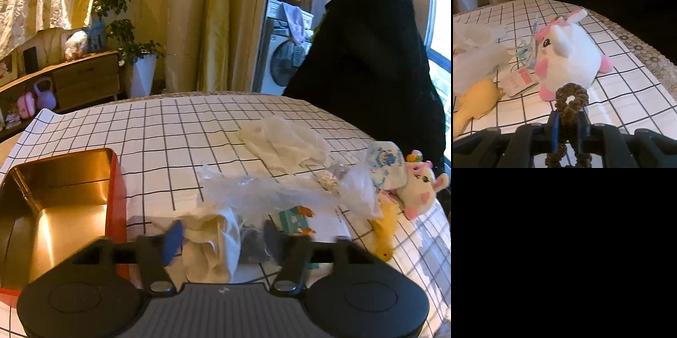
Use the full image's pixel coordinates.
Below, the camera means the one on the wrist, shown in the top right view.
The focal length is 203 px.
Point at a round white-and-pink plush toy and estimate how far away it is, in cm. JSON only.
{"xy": [572, 60], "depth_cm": 23.9}
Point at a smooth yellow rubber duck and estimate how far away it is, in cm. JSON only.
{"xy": [475, 103], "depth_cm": 25.0}
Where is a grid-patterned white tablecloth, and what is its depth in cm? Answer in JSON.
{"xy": [627, 90], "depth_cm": 28.2}
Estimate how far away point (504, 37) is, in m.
0.450
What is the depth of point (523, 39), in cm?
42.5
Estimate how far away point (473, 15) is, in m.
0.604
